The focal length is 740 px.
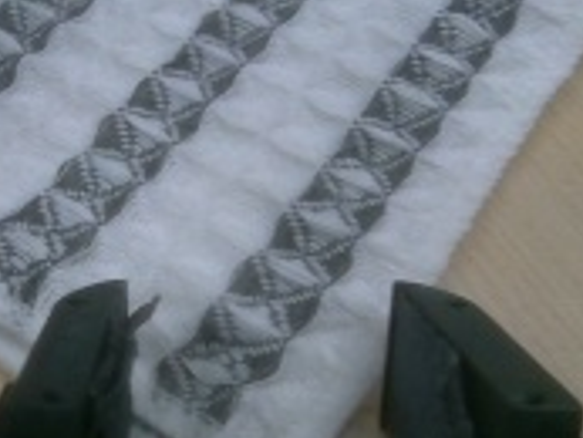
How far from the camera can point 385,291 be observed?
0.12 metres

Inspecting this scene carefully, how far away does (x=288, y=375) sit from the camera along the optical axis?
0.11 m

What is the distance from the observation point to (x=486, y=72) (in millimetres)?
146

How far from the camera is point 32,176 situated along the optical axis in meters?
0.12

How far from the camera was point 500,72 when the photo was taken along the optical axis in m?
0.15

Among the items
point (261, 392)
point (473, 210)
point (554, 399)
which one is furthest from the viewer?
point (473, 210)

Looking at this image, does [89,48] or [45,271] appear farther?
[89,48]

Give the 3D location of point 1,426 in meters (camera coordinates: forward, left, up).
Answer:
(0.065, 0.027, -0.020)

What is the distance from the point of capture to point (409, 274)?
4.83 inches

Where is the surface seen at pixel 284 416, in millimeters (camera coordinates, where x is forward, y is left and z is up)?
(109, 1, -30)

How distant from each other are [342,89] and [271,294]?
4.5cm

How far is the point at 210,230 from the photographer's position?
12.4 centimetres

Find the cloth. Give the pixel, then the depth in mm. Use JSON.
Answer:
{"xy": [187, 106], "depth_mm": 136}

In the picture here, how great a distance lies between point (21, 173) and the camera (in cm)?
12.6

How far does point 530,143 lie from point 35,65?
3.65 inches

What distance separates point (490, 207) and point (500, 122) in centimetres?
1.8

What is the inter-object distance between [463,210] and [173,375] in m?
0.06

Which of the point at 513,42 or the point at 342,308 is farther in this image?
the point at 513,42
